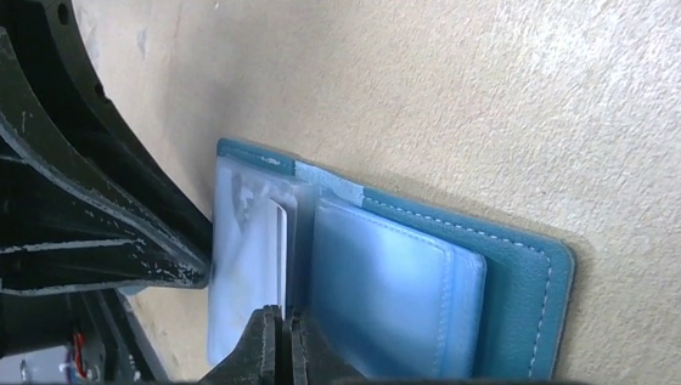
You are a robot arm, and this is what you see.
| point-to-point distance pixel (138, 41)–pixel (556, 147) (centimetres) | 27 |
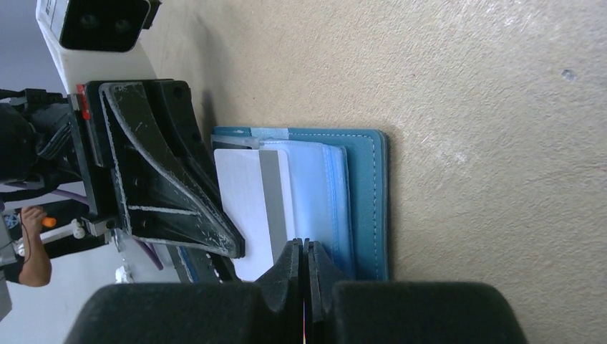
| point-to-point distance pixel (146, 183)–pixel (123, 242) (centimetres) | 66 |
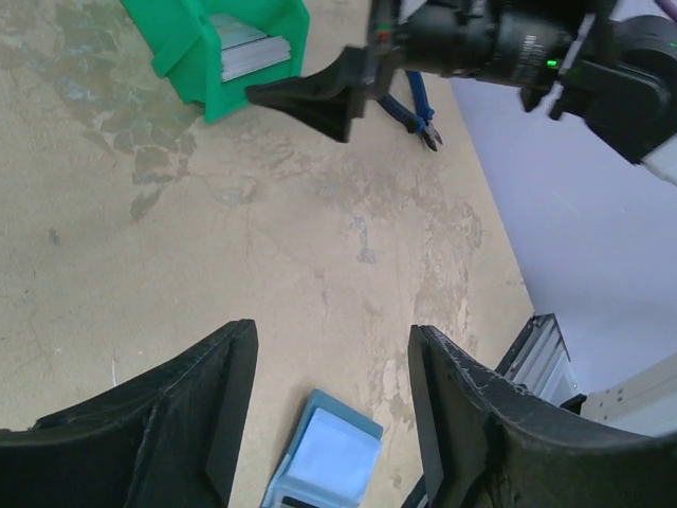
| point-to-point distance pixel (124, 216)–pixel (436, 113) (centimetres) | 50 |
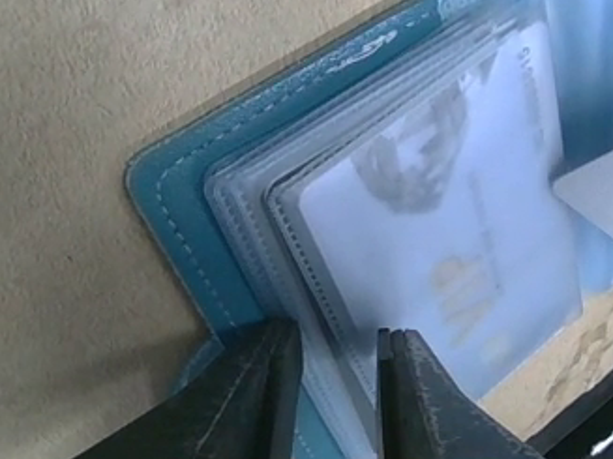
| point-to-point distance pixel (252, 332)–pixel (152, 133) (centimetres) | 4 |
